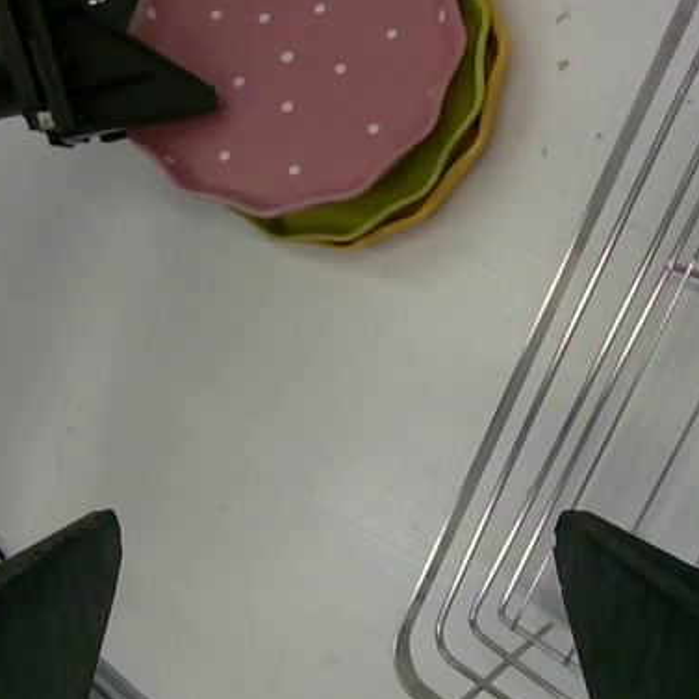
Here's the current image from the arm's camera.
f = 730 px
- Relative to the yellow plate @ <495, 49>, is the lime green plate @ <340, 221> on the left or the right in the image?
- left
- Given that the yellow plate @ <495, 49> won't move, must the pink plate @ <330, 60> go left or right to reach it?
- right
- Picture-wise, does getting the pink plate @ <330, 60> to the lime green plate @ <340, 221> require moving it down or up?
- down
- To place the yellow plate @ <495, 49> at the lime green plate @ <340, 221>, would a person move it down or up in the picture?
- down
